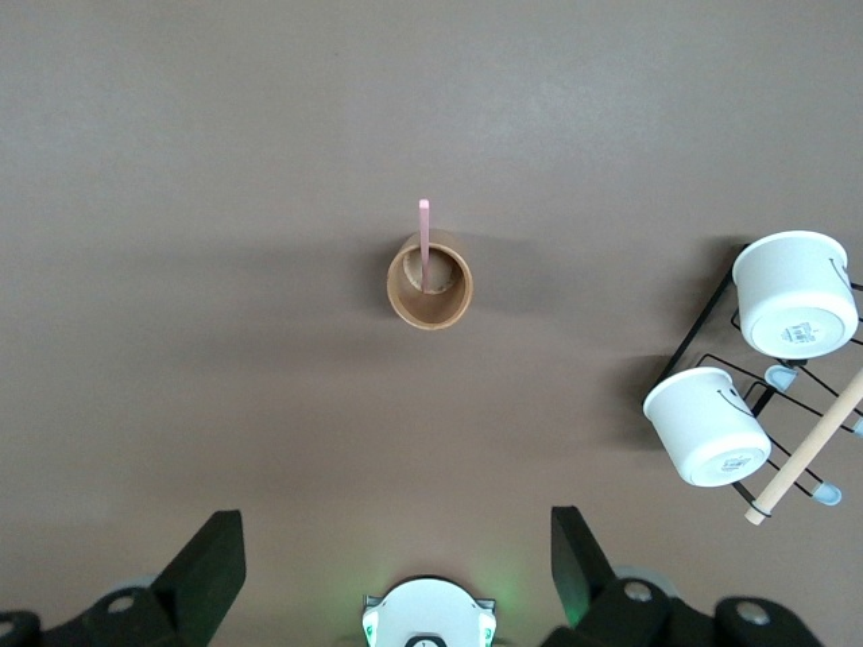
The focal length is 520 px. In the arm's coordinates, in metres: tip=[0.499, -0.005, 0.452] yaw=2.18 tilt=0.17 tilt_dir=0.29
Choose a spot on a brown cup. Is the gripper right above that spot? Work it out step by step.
Brown cup: at (436, 309)
Going straight down, the gripper lands at: (441, 271)
Gap right in the picture: about -0.005 m
Gap up in the picture: about -0.030 m
Picture right, in the arm's axes = (cos(yaw), sin(yaw)) = (cos(2.18), sin(2.18)) = (-0.572, 0.820)
Picture up, in the arm's axes = (-sin(yaw), cos(yaw)) = (-0.820, -0.572)
Move = gap right * picture right + gap up * picture up = -0.005 * (-0.572, 0.820) + (-0.030) * (-0.820, -0.572) = (0.027, 0.013) m
New position = tip + move = (0.499, -0.005) + (0.027, 0.013) = (0.526, 0.008) m
Length of the move = sqrt(0.027^2 + 0.013^2) = 0.030 m
Lined up (within 0.02 m)? 0.030 >= 0.02, so no
